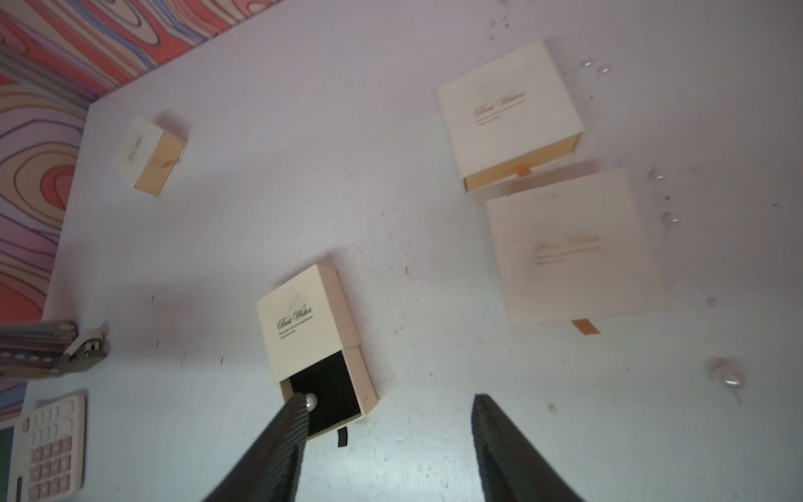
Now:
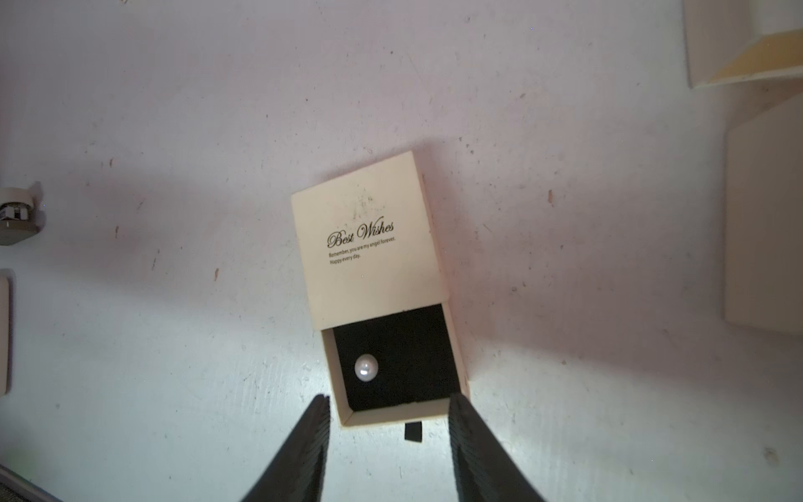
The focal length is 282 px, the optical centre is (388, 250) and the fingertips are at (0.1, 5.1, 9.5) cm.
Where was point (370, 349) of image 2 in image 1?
[311, 389]
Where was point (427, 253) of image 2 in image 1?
[330, 321]
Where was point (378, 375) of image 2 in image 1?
[318, 406]
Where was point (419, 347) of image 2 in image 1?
[337, 381]
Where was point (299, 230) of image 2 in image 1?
[261, 322]
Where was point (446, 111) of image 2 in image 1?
[344, 229]
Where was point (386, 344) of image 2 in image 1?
[319, 383]
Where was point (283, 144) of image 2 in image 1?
[255, 267]
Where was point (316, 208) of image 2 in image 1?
[270, 307]
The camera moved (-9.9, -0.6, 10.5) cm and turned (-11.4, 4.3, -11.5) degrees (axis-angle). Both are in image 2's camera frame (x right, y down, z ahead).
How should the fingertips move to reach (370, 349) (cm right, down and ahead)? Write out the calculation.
Same point in image 1: (311, 389)
Lens distortion: small
Without the rotation = (311, 389) rotated by (11.4, -4.3, 11.5) degrees = (274, 309)
Parallax in x = 274 - 370 = -96 px
Pixels from centre = 274 - 388 = -114 px
Depth = (focal length × move right - pixels from centre × move ahead) / parallax = (282 × (-9.9) - (-114) × 10.5) / (-96) = (-2791.8 - (-1197)) / (-96) = -1594.8 / (-96) = 16.6 cm
Right of the camera ≈ -1.1 cm
Down from the camera ≈ 5.5 cm
Offset = (right, down, depth) - fingertips = (-1.1, 5.5, 16.6) - (0.1, 5.1, 9.5) = (-1.2, 0.4, 7.1) cm
Between the fingers? no
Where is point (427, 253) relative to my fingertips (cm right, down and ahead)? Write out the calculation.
Same point in image 1: (330, 321)
Lens distortion: small
Without the rotation = (330, 321) rotated by (11.4, -4.3, 11.5) degrees = (302, 250)
Parallax in x = 302 - 427 = -125 px
Pixels from centre = 302 - 388 = -86 px
Depth = (focal length × move right - pixels from centre × move ahead) / parallax = (282 × (-9.9) - (-86) × 10.5) / (-125) = (-2791.8 - (-903)) / (-125) = -1888.8 / (-125) = 15.1 cm
Right of the camera = (x - centre x) × depth / focal length = (427 - 388) × 15.1 / 282 = 2.1 cm
Down from the camera = (y - centre y) × depth / focal length = (253 - 250) × 15.1 / 282 = 0.2 cm
Offset = (right, down, depth) - fingertips = (2.1, 0.2, 15.1) - (0.1, 5.1, 9.5) = (2.0, -4.9, 5.6) cm
Between the fingers? no
